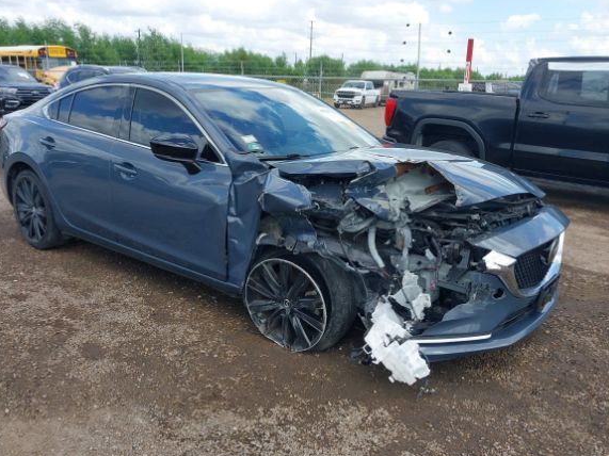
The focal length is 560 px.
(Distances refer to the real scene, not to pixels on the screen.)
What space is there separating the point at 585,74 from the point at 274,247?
17.9 feet

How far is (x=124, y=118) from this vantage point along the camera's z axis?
4.26m

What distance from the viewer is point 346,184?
3.26 meters

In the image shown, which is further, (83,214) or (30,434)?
(83,214)

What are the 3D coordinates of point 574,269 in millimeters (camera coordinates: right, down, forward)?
(2491, 379, 5140)

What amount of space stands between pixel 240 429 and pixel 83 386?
977mm

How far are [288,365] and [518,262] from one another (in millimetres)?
1445

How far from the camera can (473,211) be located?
10.6 feet

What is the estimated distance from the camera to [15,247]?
17.4ft

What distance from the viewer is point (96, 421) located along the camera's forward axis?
281cm

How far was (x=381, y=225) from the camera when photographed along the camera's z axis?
124 inches

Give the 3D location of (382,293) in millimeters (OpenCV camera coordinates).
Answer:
(438, 369, 3128)

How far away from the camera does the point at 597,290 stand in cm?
465

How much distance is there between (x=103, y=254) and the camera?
517 centimetres

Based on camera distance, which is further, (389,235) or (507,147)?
(507,147)

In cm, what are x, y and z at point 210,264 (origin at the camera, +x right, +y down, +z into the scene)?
(-62, 24, 370)

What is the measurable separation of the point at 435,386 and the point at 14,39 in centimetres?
6618

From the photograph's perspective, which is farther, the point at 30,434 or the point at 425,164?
the point at 425,164

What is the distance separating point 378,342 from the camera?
2943 mm

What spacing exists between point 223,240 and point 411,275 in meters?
1.25

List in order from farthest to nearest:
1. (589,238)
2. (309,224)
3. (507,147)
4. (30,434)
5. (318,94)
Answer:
(318,94) → (507,147) → (589,238) → (309,224) → (30,434)

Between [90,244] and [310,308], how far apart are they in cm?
301

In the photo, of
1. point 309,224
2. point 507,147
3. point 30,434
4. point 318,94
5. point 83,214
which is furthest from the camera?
point 318,94
